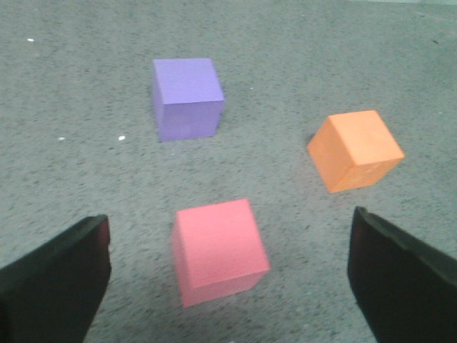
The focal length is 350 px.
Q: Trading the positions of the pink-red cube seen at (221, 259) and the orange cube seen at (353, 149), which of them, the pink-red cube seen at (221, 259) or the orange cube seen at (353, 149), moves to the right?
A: the pink-red cube
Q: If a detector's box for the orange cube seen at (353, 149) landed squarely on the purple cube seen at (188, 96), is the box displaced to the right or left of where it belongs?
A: left
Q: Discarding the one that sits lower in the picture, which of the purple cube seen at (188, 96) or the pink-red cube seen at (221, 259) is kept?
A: the purple cube
